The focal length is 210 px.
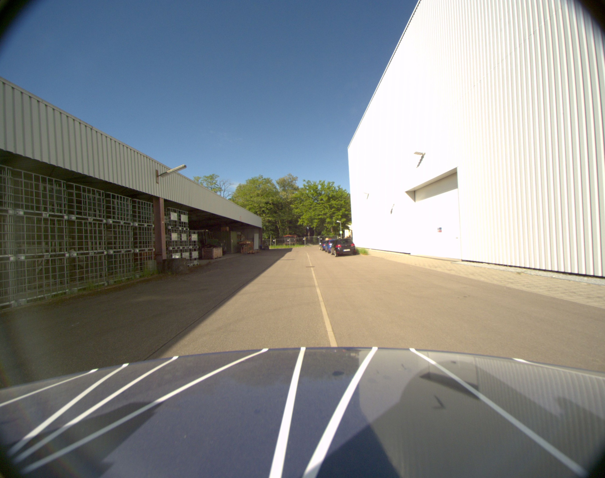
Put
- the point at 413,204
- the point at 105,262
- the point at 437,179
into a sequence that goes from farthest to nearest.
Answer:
the point at 413,204 → the point at 437,179 → the point at 105,262

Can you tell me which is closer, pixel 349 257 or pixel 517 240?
pixel 517 240

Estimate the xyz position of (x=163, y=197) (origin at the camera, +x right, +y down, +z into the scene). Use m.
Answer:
(-7.28, -2.27, 11.04)

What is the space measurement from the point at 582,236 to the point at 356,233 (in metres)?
23.6

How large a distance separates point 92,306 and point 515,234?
520 inches

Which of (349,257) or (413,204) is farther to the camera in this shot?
(349,257)

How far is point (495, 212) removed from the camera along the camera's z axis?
785 cm

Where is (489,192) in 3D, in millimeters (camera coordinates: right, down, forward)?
(7038, -1831, 8052)

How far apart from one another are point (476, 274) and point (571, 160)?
3.94 meters

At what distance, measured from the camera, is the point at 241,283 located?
843cm

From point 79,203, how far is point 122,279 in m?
3.79

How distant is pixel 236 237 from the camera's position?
28.6 m

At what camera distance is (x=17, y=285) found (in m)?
5.31

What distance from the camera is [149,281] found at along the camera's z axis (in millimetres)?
9352

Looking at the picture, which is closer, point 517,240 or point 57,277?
point 57,277

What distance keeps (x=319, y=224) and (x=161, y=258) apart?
135 ft

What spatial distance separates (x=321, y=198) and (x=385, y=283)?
1642 inches

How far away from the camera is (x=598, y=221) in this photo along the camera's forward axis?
5116mm

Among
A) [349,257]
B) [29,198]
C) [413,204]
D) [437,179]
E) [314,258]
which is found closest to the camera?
[29,198]

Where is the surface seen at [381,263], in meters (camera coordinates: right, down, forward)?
(4.45, 1.28, 12.10)

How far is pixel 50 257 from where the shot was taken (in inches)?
267

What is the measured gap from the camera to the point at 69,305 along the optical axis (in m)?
5.96

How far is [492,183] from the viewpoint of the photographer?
7.91 m
